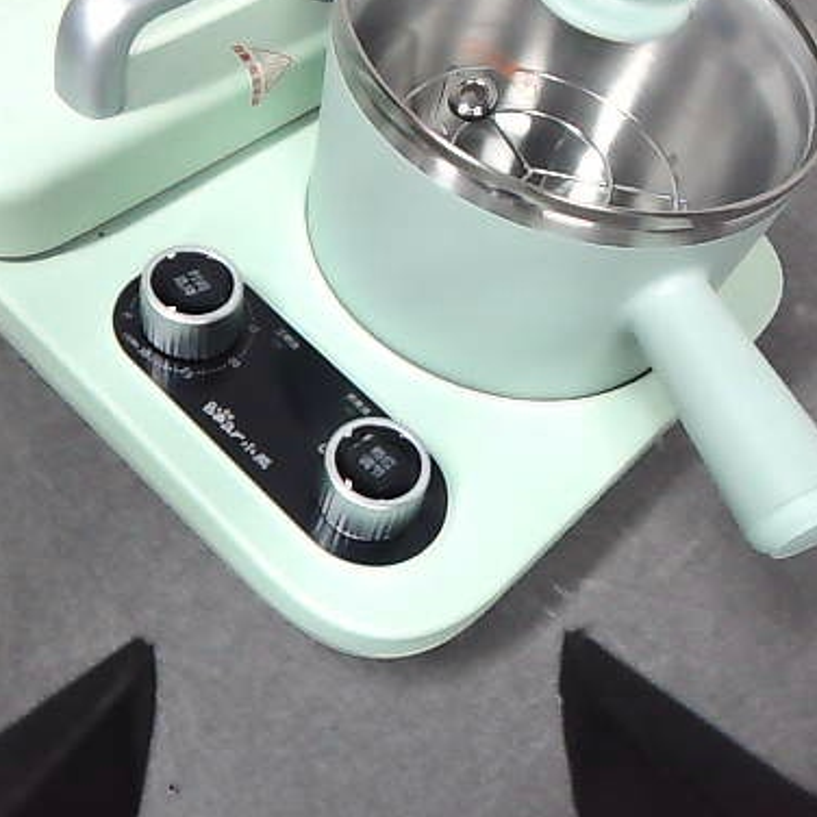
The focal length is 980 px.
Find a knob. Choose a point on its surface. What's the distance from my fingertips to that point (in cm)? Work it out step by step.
Where the fingertips would meet: pixel (364, 669), depth ≈ 12.3 cm
Knob: pixel (192, 285), depth ≈ 31.6 cm
Forward = object depth − fingertip depth = 31.6 − 12.3 = 19.3 cm
Right of the fingertips ≈ -5.4 cm
Down from the fingertips ≈ -7.7 cm
Distance = √(forward² + right² + down²) = √(19.3² + (-5.4)² + (-7.7)²) = 21.5 cm
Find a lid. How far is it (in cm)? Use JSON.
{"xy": [674, 133], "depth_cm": 36.0}
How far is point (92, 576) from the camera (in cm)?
33.9
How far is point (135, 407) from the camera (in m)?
0.313
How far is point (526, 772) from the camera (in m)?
0.329
